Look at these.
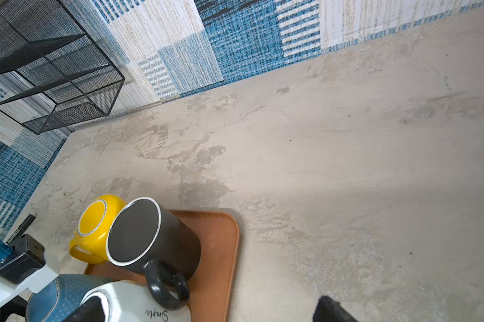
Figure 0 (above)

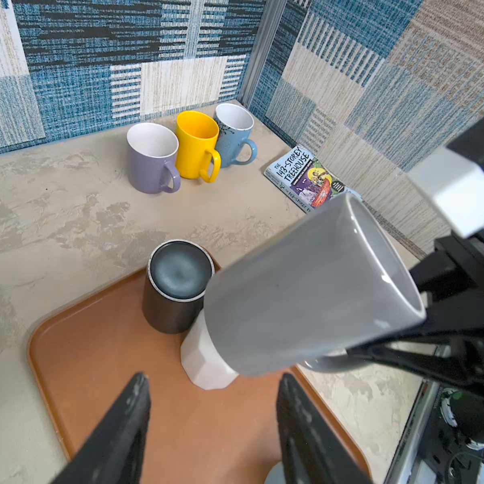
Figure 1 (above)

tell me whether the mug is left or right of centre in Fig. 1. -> right
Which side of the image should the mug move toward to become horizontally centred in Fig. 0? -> right
